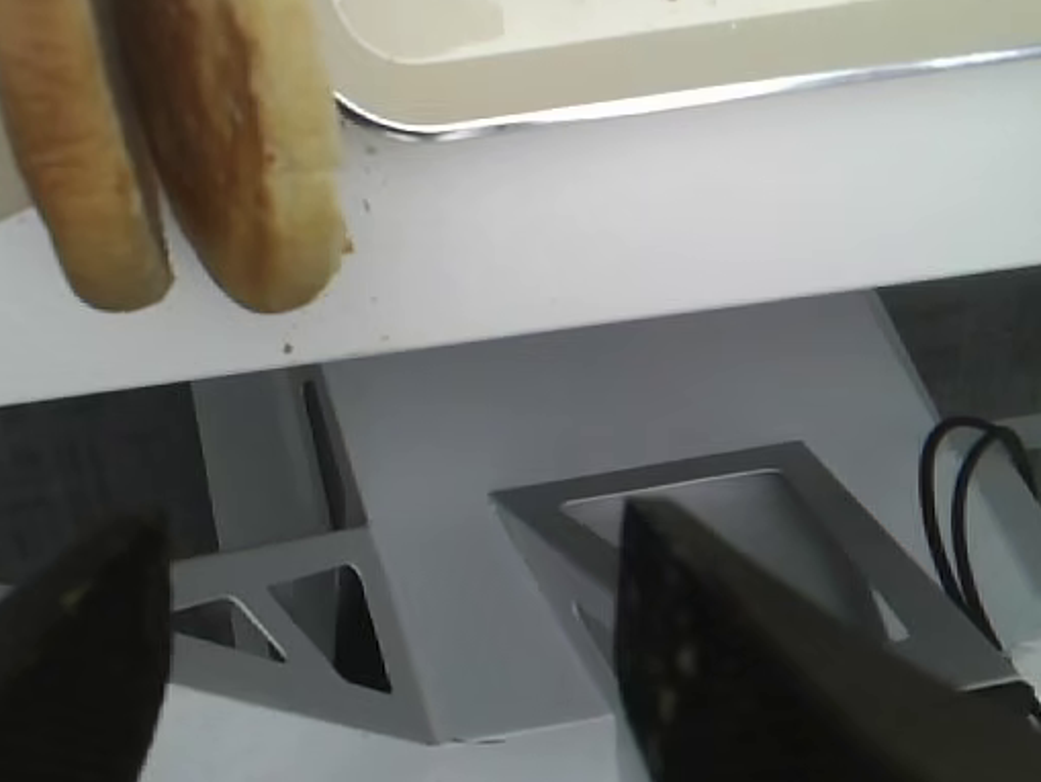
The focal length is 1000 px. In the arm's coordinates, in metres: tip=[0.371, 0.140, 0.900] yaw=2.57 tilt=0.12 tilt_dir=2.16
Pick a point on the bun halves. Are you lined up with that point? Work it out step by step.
Bun halves: at (152, 93)
Where the gripper would land: (326, 238)
Gap right in the image ≈ -0.033 m
Gap up in the image ≈ 0.042 m
Image right, in the arm's axes = (cos(yaw), sin(yaw)) = (cos(2.57), sin(2.57)) = (-0.841, 0.541)
Image up, in the arm's axes = (-sin(yaw), cos(yaw)) = (-0.541, -0.841)
Move = gap right × image right + gap up × image up = -0.033 × (-0.841, 0.541) + 0.042 × (-0.541, -0.841) = (0.005, -0.053) m
New position = tip + move = (0.371, 0.140) + (0.005, -0.053) = (0.376, 0.087) m
Distance to move = √(0.005² + (-0.053)²) = 0.053 m
Lined up (within 0.02 m)? 0.053 ≥ 0.02, so no
